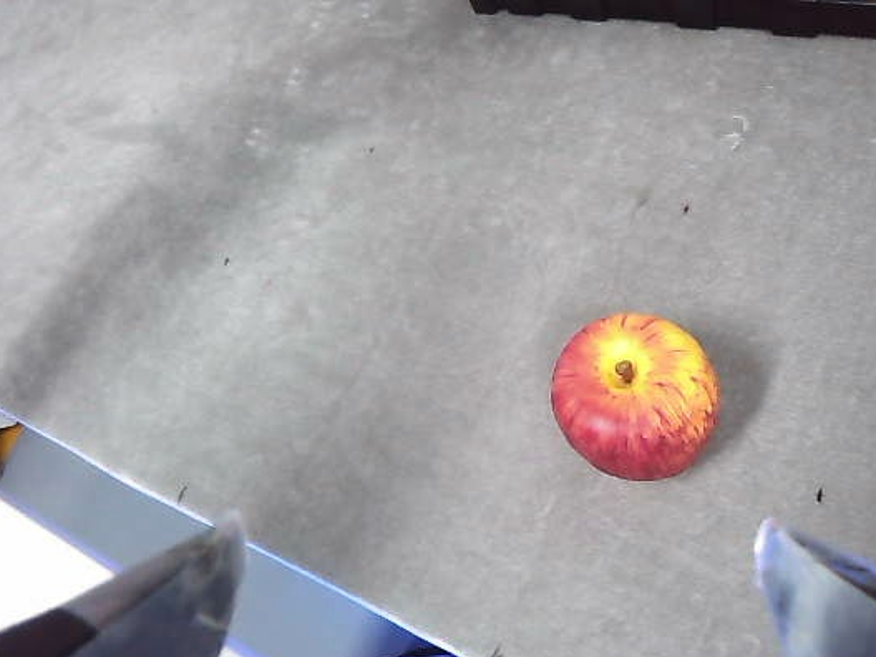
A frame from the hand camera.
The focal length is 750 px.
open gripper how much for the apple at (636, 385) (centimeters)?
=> 6.9 centimeters
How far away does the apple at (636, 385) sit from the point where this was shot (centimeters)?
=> 30.7 centimeters
